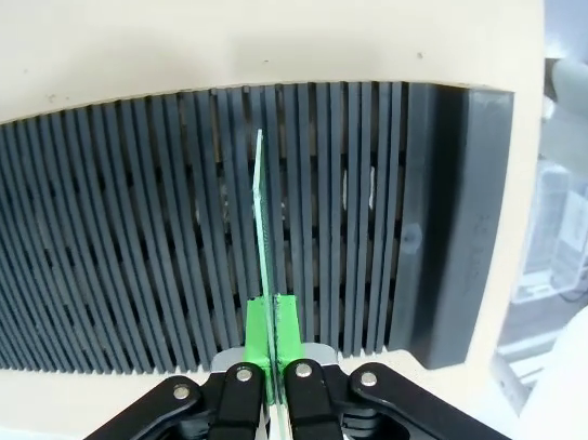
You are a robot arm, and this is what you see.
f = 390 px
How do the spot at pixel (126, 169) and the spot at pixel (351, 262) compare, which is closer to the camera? the spot at pixel (126, 169)
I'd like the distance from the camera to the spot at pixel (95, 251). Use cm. ~20.2 centimetres
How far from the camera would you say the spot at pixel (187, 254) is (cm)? ~21.1 centimetres
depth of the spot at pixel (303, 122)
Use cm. ~18.8 centimetres
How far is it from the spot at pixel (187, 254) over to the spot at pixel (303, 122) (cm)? ~9.5 centimetres
